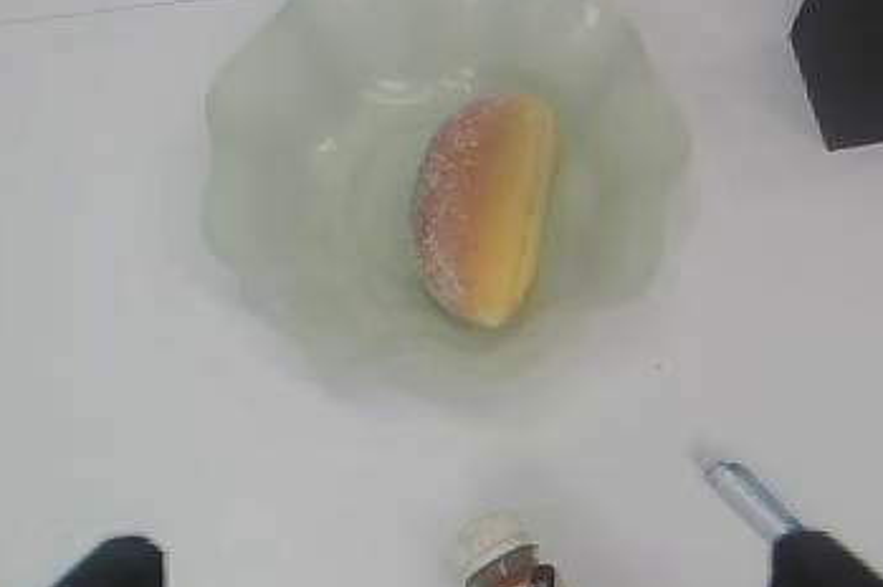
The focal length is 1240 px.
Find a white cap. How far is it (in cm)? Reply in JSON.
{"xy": [492, 537], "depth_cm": 50.2}
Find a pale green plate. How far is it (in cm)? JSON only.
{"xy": [327, 107], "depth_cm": 60.9}
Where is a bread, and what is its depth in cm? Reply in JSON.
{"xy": [484, 178], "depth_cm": 54.2}
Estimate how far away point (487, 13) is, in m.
0.609
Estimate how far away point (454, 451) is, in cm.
55.6
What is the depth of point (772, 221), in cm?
60.3
